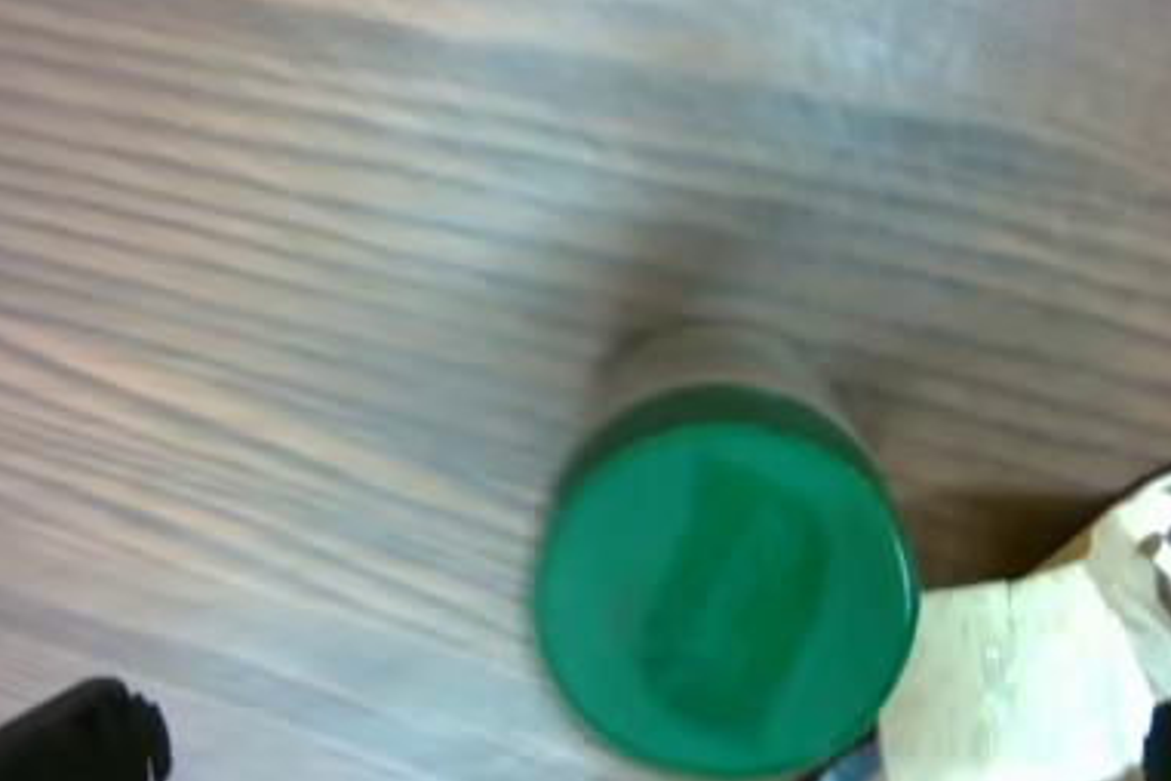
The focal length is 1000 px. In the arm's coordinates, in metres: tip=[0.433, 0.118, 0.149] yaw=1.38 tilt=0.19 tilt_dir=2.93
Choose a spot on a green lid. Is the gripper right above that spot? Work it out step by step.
Green lid: at (720, 594)
Going straight down, the gripper lands at: (672, 491)
Error right in the picture ≈ 0.009 m
Error up in the picture ≈ -0.019 m
Picture right, in the arm's axes = (cos(yaw), sin(yaw)) = (cos(1.38), sin(1.38)) = (0.190, 0.982)
Picture up, in the arm's axes = (-sin(yaw), cos(yaw)) = (-0.982, 0.190)
Move = error right * picture right + error up * picture up = 0.009 * (0.190, 0.982) + (-0.019) * (-0.982, 0.190) = (0.020, 0.005) m
New position = tip + move = (0.433, 0.118) + (0.020, 0.005) = (0.453, 0.123) m
Distance to move = sqrt(0.020^2 + 0.005^2) = 0.021 m
Lined up (within 0.02 m)? 0.021 >= 0.02, so no
